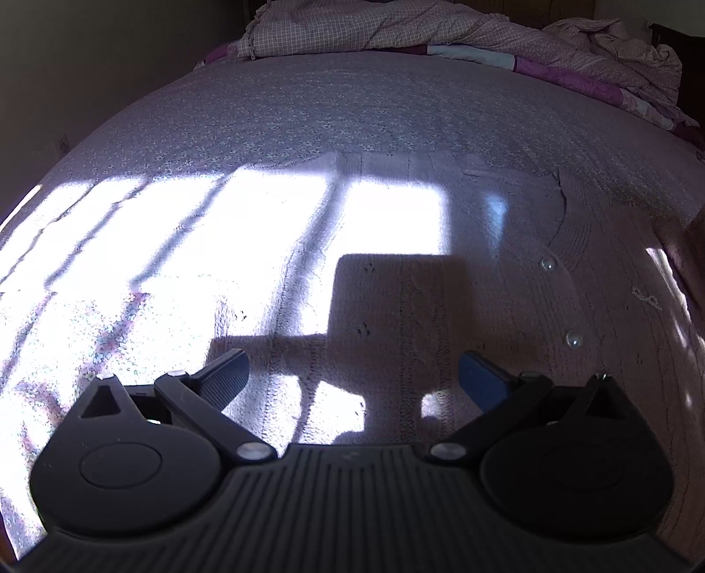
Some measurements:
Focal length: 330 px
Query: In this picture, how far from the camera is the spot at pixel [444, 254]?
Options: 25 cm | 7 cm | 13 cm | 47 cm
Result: 25 cm
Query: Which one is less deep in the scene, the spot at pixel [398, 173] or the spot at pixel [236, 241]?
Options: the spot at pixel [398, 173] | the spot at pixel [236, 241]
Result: the spot at pixel [236, 241]
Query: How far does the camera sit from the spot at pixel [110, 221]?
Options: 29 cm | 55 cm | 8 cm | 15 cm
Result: 29 cm
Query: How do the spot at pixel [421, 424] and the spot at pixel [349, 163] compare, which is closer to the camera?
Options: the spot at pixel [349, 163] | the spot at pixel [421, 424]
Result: the spot at pixel [421, 424]
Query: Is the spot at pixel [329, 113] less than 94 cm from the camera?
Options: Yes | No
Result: Yes
